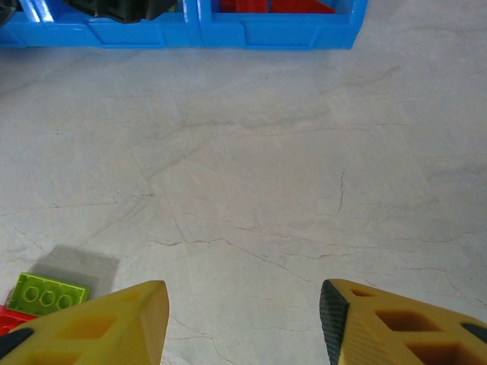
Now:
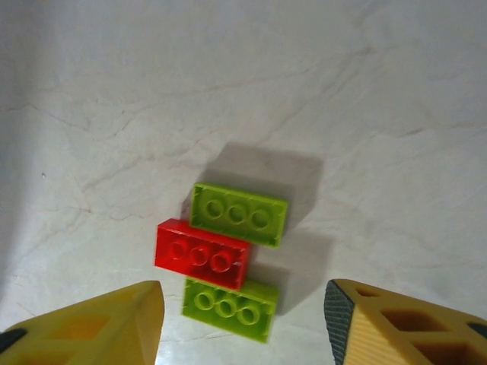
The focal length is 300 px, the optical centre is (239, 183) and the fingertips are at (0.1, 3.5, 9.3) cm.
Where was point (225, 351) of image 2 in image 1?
out of view
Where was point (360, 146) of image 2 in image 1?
[143, 251]
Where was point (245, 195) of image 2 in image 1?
[57, 281]
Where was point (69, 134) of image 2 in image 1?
out of view
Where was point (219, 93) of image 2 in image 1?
[59, 210]
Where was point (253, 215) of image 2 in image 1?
[60, 298]
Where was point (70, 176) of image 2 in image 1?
out of view
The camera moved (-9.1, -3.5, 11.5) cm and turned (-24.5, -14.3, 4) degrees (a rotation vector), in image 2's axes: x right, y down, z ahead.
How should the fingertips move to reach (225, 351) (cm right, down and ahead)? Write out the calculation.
Match in image 1: out of view, so can't triangulate
Estimated depth ≈ 23.3 cm
Right of the camera ≈ -1.1 cm
Down from the camera ≈ 13.2 cm
Offset = (right, down, depth) - fingertips = (-1.1, 13.2, 23.3) - (0.1, 3.5, 9.3) = (-1.2, 9.7, 14.0) cm
Between the fingers? no
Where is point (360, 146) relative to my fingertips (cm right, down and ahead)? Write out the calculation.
Match in image 1: (143, 251)
Lens distortion: small
Without the rotation = (143, 251) rotated by (24.5, 14.3, -4) degrees = (223, 124)
Shift in x = 223 - 360 = -137 px
Pixels from centre = 223 - 239 = -16 px
Depth = (focal length * move right - pixels from centre * move ahead) / shift = (300 * (-9.1) - (-16) * 11.5) / (-137) = (-2730 - (-184)) / (-137) = -2546 / (-137) = 18.6 cm
Right of the camera = (x - centre x) * depth / focal length = (360 - 239) * 18.6 / 300 = 7.5 cm
Down from the camera = (y - centre y) * depth / focal length = (146 - 183) * 18.6 / 300 = -2.3 cm
Offset = (right, down, depth) - fingertips = (7.5, -2.3, 18.6) - (0.1, 3.5, 9.3) = (7.4, -5.8, 9.3) cm
Between the fingers? no
